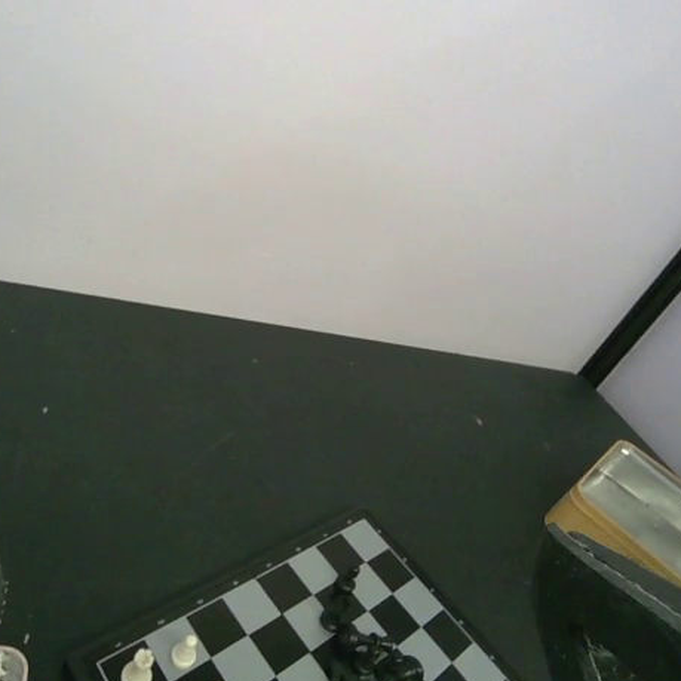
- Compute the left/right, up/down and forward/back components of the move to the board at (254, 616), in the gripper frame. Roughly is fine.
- left: 1 cm, down: 27 cm, forward: 22 cm
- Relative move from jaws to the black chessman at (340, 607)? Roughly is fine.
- right: 5 cm, down: 28 cm, forward: 24 cm
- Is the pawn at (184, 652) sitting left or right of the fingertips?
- left
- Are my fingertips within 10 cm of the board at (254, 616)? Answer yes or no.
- no
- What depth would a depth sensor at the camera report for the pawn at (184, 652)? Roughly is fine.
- about 36 cm
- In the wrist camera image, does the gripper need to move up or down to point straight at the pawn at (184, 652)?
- down
